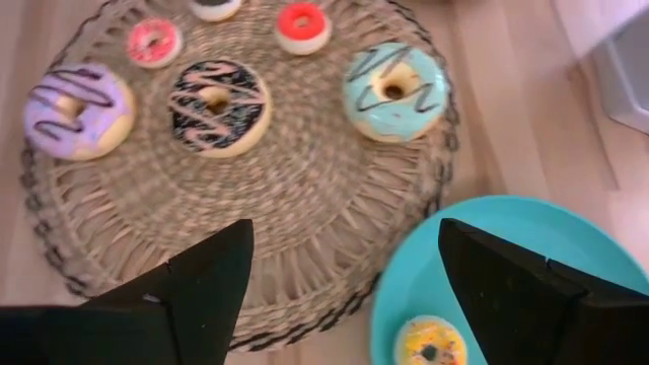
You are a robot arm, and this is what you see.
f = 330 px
the pale blue-green iced donut at (395, 90) lateral side vs the fingertips: right
the tiny yellow donut at (429, 345) lateral side vs the fingertips: right
range to the pale blue-green iced donut at (395, 90) (millimetres): 275
the tiny yellow donut at (429, 345) ahead of fingertips along the gripper's axis (millimetres): 71
